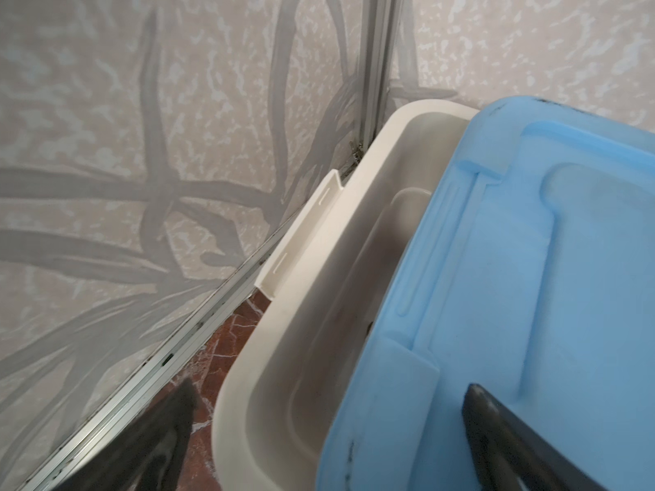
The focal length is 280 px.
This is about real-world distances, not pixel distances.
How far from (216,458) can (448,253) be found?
0.403ft

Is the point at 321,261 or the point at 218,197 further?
the point at 218,197

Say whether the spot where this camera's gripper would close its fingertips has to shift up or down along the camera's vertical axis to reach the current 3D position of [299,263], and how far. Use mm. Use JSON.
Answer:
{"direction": "up", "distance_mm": 42}

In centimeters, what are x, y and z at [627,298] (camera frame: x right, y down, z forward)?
(12.9, 2.1, 11.9)

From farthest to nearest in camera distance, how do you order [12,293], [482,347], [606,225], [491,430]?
[12,293], [606,225], [482,347], [491,430]

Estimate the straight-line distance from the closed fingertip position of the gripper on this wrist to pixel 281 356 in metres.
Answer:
0.045

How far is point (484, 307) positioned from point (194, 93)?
0.240 metres

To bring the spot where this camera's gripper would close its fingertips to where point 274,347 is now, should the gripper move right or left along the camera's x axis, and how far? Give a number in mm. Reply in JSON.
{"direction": "left", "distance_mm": 23}

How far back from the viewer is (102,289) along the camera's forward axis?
242 millimetres

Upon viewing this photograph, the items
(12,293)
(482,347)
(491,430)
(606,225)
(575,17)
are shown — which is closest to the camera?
(491,430)

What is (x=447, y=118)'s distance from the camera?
0.621ft

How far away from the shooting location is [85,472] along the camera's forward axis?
61 millimetres

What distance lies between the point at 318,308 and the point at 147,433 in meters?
0.099

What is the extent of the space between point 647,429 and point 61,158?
312 millimetres

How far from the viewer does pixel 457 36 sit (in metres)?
0.291

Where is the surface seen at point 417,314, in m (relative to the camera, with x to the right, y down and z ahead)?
(0.037, 0.027, 0.114)

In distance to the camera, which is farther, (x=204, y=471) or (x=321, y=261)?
(x=204, y=471)

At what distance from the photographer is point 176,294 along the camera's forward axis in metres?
0.318

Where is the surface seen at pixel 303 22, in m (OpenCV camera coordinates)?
(-0.022, -0.196, 0.259)

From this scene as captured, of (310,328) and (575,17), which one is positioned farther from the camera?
(575,17)

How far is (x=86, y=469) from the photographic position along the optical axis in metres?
0.062

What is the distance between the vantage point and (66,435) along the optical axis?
0.295 m

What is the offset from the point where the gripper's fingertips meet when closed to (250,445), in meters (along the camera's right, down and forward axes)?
(-0.029, 0.023, 0.015)

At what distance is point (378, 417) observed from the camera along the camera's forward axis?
9.7cm

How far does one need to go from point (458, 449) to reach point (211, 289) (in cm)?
33.3

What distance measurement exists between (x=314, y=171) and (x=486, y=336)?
0.340 metres

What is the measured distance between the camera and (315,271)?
14.0 cm
